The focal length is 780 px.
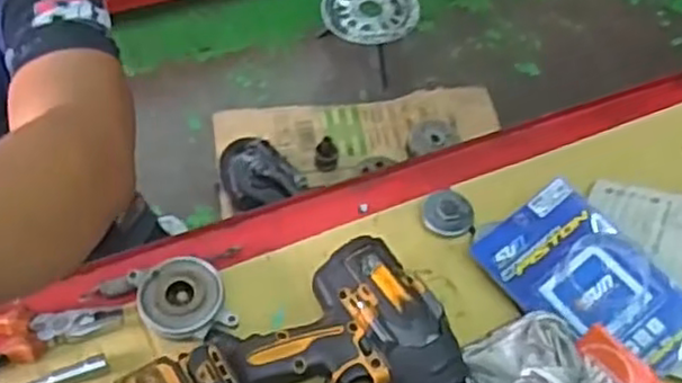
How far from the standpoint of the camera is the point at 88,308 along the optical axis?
720 mm

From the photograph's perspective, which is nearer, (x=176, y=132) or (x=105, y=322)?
(x=105, y=322)

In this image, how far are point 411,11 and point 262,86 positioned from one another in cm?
38.8

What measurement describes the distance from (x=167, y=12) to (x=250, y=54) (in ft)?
0.853

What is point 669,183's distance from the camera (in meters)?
0.888

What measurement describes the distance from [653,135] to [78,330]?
655mm

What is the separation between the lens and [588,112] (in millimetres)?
948

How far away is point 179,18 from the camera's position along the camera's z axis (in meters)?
1.983

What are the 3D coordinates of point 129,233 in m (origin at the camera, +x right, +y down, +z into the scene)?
(-0.294, 0.059, 1.092)

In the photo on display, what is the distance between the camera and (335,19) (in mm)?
1784

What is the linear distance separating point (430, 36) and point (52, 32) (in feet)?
4.604

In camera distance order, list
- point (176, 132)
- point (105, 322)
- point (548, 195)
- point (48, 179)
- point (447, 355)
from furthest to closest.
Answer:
1. point (176, 132)
2. point (548, 195)
3. point (105, 322)
4. point (447, 355)
5. point (48, 179)

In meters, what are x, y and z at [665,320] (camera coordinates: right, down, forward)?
(0.302, 0.120, 0.718)

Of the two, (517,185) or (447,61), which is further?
(447,61)

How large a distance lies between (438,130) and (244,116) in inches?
16.95

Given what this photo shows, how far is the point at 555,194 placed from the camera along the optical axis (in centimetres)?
78.8

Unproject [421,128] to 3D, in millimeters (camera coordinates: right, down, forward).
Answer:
(180, -140, 1742)

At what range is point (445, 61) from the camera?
193.2 centimetres

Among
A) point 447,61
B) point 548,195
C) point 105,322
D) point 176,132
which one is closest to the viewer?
point 105,322

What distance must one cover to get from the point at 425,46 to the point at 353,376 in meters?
1.426

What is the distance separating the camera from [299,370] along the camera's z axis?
2.083ft

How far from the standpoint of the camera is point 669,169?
88.8 centimetres

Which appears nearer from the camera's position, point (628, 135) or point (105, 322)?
point (105, 322)
